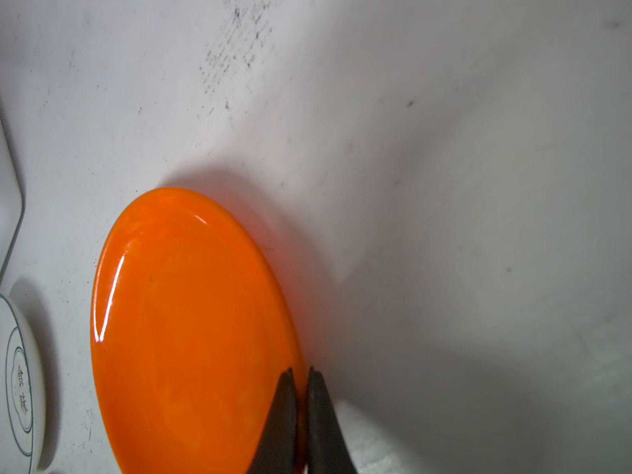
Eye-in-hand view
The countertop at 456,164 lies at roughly 79 mm from the camera.
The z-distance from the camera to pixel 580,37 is 67 mm.
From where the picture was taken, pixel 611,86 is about 64 mm away.
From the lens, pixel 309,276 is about 103 mm away.
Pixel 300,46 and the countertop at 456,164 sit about 73 mm from each other.
